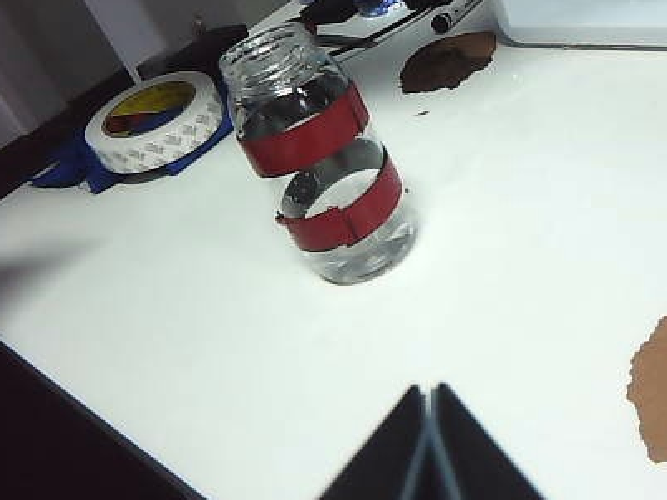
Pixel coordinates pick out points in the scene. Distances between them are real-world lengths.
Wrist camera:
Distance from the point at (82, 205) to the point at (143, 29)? 202.3 cm.
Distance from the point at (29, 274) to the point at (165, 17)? 198.1 cm.
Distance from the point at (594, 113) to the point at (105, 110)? 46.0 cm.
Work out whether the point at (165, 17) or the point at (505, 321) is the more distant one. The point at (165, 17).
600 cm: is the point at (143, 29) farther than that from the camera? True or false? False.
